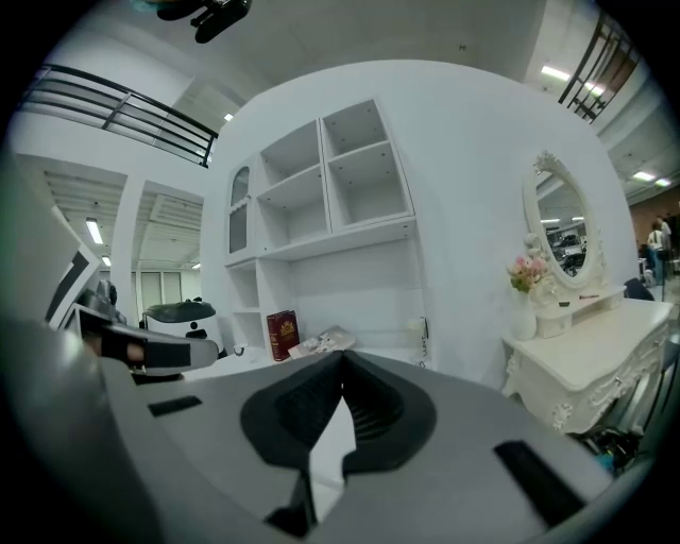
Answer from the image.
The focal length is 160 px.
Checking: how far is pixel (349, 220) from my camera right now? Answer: I'd estimate 0.733 m.
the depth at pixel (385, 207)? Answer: 0.746 m, roughly.
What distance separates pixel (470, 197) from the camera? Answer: Roughly 0.602 m from the viewpoint.
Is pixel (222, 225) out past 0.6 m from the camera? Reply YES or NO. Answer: YES
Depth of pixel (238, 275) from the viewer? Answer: The depth is 0.893 m.
